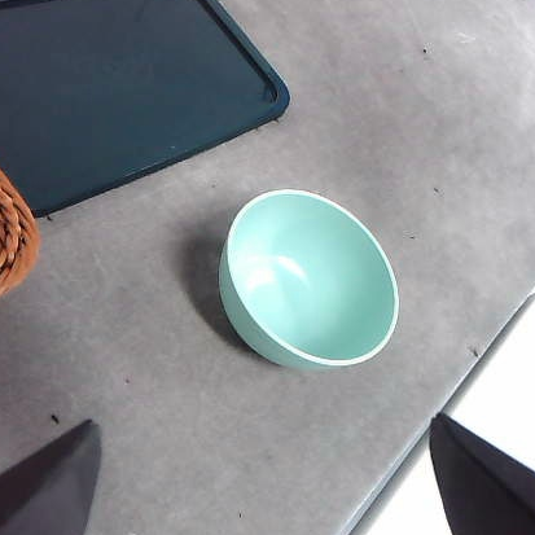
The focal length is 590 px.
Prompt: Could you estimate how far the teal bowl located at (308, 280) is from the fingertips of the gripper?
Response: approximately 0.298 metres

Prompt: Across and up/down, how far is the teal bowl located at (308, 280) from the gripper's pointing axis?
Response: right by 0.028 metres, down by 0.067 metres

